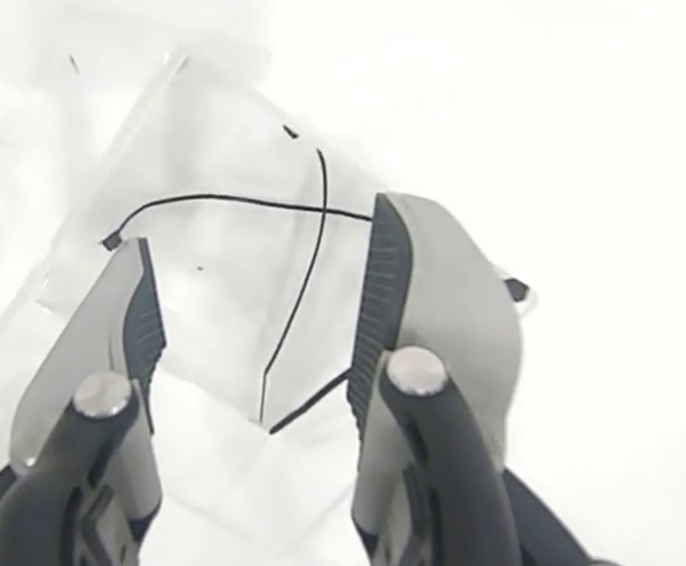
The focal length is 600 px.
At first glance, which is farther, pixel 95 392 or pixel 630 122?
pixel 630 122

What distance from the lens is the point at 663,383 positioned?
0.208 m

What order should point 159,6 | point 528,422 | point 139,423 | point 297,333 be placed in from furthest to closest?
point 528,422, point 297,333, point 159,6, point 139,423

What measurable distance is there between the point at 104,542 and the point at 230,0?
0.383 feet

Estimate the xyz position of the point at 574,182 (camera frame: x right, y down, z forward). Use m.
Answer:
(0.061, -0.028, 0.171)

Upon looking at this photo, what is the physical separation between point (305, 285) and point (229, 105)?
55 millimetres

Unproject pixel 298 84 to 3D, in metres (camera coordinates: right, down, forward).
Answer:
(-0.012, -0.050, 0.146)

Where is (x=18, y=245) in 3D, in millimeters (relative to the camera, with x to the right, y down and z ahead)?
(-89, -10, 151)

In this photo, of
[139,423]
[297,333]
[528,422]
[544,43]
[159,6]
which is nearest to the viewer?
[139,423]

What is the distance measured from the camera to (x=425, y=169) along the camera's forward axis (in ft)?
0.531

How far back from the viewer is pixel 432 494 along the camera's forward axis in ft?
0.243

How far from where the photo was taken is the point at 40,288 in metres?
0.157

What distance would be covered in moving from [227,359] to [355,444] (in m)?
0.052

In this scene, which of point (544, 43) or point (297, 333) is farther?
point (297, 333)

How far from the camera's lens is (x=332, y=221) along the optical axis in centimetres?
16.4

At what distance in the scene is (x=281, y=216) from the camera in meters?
0.160

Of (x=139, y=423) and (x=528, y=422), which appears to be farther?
(x=528, y=422)

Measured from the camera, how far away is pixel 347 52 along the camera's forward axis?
0.473 feet

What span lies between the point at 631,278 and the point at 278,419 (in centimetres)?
11.3

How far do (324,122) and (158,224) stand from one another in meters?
0.052

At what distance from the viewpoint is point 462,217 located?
170mm

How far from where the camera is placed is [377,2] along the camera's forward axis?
0.460 ft

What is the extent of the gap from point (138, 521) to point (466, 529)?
0.043 metres
